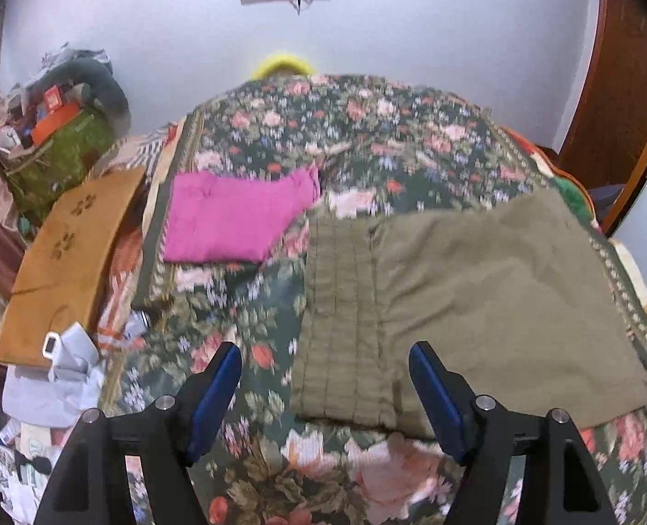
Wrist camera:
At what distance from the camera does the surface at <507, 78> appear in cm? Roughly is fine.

123 cm

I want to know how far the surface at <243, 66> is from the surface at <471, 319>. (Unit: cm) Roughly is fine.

147 cm

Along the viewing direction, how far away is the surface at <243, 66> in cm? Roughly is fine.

111 cm

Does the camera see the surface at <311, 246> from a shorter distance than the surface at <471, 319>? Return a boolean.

false

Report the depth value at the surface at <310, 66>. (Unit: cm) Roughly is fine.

117 cm

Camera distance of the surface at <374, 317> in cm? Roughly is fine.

19 cm

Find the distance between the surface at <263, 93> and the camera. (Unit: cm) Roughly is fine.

59 cm

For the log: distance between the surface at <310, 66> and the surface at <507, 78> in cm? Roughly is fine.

126 cm

